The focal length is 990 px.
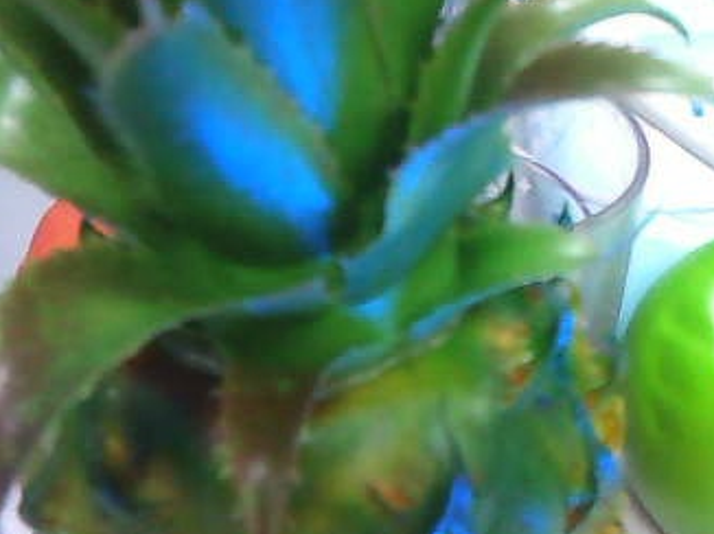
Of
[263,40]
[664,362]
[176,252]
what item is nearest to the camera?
[263,40]

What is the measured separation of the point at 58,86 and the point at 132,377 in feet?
0.12

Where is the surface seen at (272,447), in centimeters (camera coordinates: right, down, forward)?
(-0.8, 1.8, 10.3)

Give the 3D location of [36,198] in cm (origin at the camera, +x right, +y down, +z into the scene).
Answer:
(-11.2, -2.4, 35.8)

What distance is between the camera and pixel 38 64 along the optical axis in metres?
0.10

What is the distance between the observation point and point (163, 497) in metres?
0.12

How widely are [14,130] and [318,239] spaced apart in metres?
0.04

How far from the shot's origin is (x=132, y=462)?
0.403 ft

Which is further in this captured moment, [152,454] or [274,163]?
[152,454]

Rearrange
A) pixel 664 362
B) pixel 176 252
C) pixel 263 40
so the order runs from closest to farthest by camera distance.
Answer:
pixel 263 40 → pixel 176 252 → pixel 664 362

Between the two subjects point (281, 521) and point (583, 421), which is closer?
point (281, 521)

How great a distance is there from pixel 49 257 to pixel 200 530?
0.04 meters

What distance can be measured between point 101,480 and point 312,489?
2.6 cm

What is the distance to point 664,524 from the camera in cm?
22.4

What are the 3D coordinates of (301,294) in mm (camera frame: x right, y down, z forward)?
(-6, 3, 108)

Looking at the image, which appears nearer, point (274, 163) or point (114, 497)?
point (274, 163)

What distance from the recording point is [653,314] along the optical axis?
0.715 feet

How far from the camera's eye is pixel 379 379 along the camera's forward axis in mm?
120

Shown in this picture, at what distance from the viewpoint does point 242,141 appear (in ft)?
0.31

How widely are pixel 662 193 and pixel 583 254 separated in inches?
6.56

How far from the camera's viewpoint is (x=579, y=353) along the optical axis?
13.0 cm

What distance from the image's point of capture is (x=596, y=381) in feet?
0.45

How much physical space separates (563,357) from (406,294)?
0.02 m
